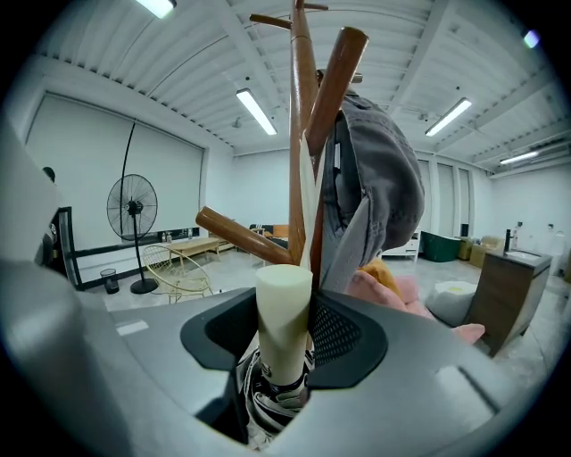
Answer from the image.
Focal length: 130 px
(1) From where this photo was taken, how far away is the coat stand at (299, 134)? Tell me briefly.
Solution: Roughly 4.1 in.
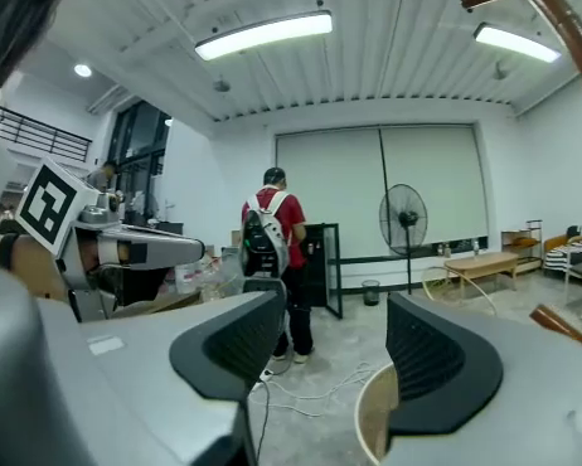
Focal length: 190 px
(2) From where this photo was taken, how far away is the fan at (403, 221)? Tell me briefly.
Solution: Roughly 73.0 in.
